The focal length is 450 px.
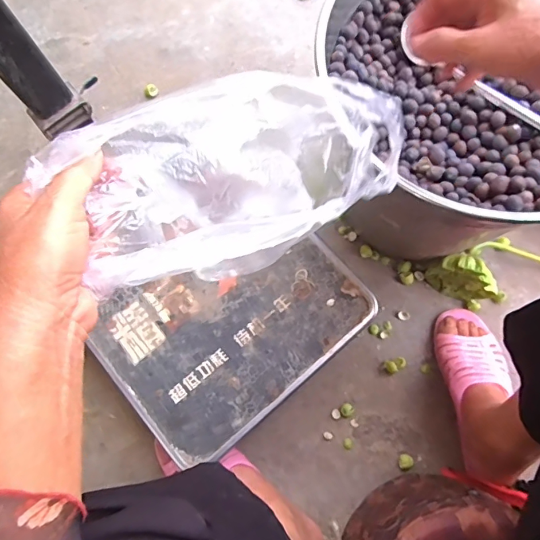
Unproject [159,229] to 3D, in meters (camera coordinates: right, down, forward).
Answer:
(-0.080, -0.030, 0.324)

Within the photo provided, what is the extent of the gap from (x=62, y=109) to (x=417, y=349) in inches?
23.42

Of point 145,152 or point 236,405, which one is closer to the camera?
point 145,152

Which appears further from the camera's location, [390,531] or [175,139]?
[390,531]

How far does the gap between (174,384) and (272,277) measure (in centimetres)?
17.9

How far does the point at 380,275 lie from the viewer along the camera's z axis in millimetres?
665

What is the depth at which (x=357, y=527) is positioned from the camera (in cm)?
54.2

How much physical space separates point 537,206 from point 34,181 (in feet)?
1.249

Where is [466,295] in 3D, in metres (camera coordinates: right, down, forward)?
(0.284, 0.037, 0.649)

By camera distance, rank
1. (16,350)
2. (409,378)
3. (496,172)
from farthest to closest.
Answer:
1. (409,378)
2. (496,172)
3. (16,350)

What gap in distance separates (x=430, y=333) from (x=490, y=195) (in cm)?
28.5

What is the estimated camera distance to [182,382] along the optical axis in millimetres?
549

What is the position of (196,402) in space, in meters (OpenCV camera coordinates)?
(-0.089, 0.161, 0.543)

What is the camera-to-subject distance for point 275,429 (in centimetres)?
62.8

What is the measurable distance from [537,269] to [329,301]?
33.1 cm

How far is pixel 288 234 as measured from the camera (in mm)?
316

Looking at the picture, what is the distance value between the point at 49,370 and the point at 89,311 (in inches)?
1.65

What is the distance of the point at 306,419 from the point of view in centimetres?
62.8

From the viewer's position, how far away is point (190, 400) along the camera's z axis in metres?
0.544

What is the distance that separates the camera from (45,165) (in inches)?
9.63

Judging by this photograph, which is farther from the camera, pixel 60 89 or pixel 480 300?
pixel 480 300

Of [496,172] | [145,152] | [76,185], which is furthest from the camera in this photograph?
[496,172]

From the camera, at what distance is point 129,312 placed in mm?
573
